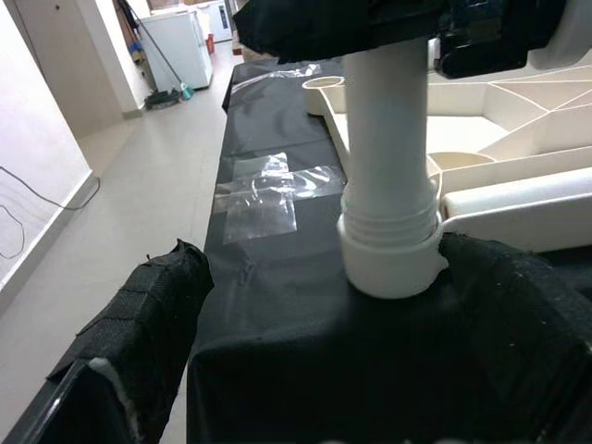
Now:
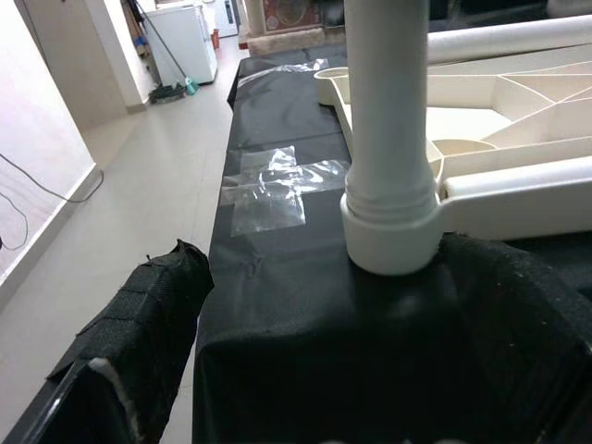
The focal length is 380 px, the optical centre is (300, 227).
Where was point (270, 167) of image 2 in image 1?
[263, 174]
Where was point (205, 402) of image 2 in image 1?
[199, 409]
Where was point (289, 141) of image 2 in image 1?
[282, 148]
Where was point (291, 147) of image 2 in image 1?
[283, 154]
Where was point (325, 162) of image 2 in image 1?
[317, 168]
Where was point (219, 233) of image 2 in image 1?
[212, 240]
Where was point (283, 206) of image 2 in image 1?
[275, 213]
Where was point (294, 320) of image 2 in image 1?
[285, 327]
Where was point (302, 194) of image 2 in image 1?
[295, 201]
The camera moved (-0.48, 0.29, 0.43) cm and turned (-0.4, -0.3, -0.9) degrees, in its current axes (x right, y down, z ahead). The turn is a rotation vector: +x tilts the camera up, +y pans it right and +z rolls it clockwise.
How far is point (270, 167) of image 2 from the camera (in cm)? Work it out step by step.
Same point in image 1: (263, 174)
Lens distortion: small
With the camera's turn undone = (263, 174) rotated by (0.4, 0.3, 0.9) degrees = (266, 171)
Shift in x = 266 - 270 = -4 px, too small to triangulate
Estimated depth ≈ 37.8 cm
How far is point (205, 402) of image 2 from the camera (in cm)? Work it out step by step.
Same point in image 1: (199, 409)
Lens distortion: small
With the camera's turn undone = (199, 409) rotated by (0.4, 0.3, 0.9) degrees = (199, 404)
Shift in x = 199 - 205 = -6 px, too small to triangulate
Estimated depth ≈ 20.4 cm
